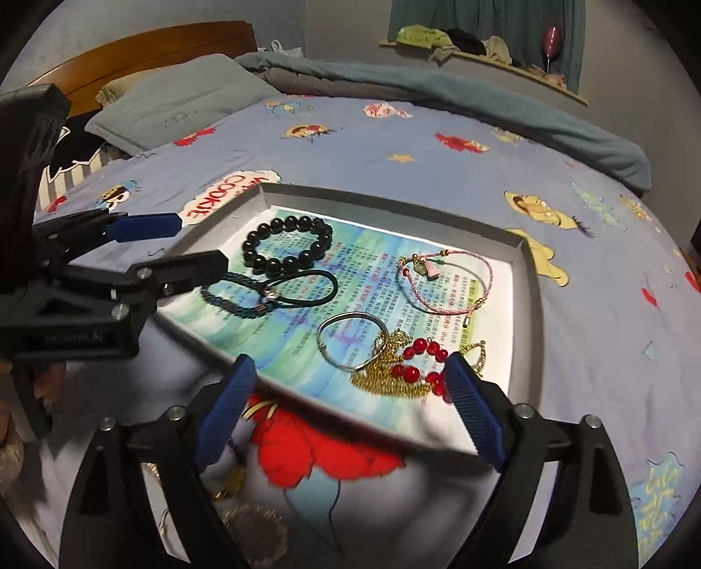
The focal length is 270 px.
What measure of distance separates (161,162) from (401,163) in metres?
0.49

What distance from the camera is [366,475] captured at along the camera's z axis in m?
0.12

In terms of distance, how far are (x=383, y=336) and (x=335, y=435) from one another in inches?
2.97

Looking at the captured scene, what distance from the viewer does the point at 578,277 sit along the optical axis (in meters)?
0.22

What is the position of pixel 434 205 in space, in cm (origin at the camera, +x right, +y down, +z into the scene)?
(10.7, -9.9, 30.7)

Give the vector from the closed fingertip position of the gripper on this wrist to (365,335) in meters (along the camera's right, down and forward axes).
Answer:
(0.011, -0.003, 0.055)

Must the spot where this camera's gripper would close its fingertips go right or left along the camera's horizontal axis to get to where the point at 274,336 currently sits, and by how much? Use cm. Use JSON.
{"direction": "left", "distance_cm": 5.3}

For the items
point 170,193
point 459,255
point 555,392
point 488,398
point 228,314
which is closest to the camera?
point 488,398

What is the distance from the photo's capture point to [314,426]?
139 mm

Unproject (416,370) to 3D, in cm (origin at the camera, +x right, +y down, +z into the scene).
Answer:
(4.4, 5.3, 16.3)

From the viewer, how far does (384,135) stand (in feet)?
1.67

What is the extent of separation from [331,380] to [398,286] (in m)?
0.09

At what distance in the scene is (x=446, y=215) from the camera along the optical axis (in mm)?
229

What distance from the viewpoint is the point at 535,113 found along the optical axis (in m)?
0.62

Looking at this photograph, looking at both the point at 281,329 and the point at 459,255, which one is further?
the point at 459,255

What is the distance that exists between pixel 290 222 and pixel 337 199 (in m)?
0.05

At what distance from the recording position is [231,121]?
0.61m

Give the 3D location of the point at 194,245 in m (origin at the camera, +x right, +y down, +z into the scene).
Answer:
(-0.150, -0.041, 0.233)

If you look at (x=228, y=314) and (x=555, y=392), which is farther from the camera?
(x=228, y=314)

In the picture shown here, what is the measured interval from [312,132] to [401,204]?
0.40 metres

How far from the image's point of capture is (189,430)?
0.199ft

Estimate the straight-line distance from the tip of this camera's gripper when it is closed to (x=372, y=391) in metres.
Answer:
0.04

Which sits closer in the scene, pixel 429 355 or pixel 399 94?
pixel 429 355

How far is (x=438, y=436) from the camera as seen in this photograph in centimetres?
13.0

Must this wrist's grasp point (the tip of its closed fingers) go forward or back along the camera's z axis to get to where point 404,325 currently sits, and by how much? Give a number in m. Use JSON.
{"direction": "forward", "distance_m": 0.059}

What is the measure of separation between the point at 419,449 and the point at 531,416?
0.07m

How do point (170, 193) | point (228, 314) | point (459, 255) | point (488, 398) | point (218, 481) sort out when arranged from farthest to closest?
point (170, 193) → point (459, 255) → point (228, 314) → point (218, 481) → point (488, 398)
